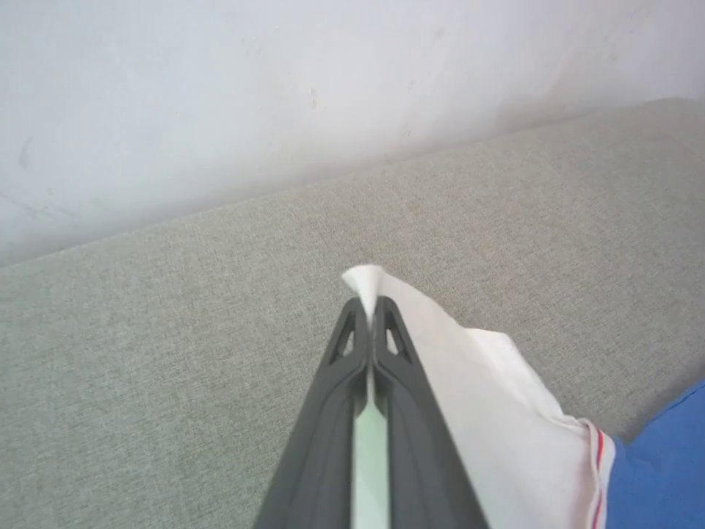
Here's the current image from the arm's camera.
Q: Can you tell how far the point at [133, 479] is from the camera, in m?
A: It's about 0.170 m away.
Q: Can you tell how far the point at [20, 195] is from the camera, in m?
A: It's about 0.320 m away.
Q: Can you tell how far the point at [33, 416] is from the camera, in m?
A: It's about 0.185 m away.
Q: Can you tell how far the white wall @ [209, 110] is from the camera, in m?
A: It's about 0.308 m away.
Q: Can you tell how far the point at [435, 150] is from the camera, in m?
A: It's about 0.450 m away.
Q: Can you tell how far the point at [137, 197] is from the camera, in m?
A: It's about 0.361 m away.
